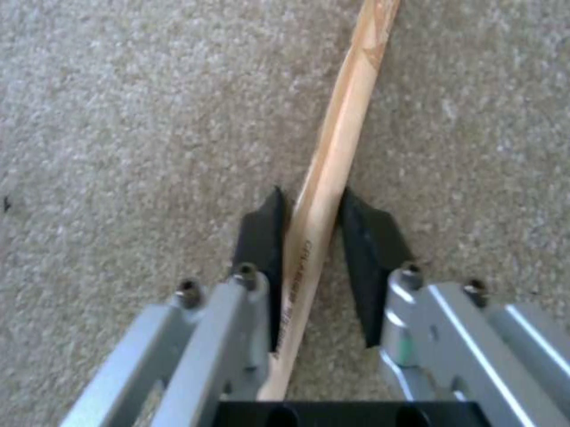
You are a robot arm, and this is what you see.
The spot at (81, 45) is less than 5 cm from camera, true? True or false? False
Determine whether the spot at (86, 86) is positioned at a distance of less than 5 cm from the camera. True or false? False
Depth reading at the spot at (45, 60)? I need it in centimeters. 13.6 cm
